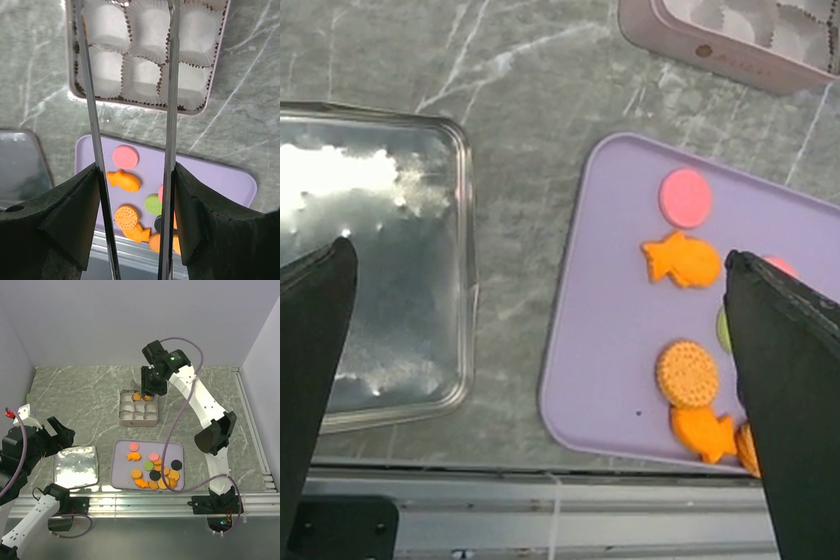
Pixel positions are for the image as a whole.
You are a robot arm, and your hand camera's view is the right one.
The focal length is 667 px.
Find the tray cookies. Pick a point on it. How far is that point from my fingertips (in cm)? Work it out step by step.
Where the fingertips would meet: at (538, 260), depth: about 14.9 cm
Tray cookies: at (682, 260), depth: about 48.4 cm
Ahead = object depth - fingertip depth = 48.4 - 14.9 = 33.5 cm
Right of the fingertips: about 9.2 cm
Down from the fingertips: about 3.9 cm
Straight-line distance = sqrt(ahead^2 + right^2 + down^2) = sqrt(33.5^2 + 9.2^2 + 3.9^2) = 35.0 cm
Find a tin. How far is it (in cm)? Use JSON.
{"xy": [712, 51], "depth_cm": 50.0}
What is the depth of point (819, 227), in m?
0.560
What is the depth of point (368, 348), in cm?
39.7
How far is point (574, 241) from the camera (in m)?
0.458
